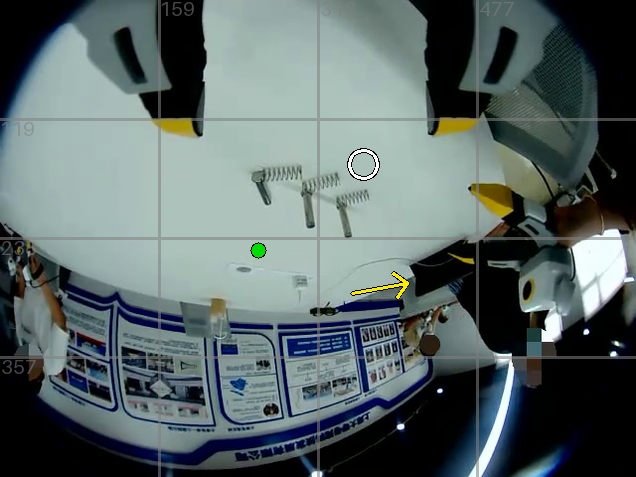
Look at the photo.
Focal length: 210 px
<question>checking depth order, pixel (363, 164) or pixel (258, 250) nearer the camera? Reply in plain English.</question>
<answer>The closer one is pixel (363, 164).</answer>
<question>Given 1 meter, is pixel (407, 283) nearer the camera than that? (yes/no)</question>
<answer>No.</answer>
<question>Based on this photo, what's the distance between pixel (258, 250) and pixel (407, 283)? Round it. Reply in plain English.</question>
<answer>Around 1.3 meters.</answer>
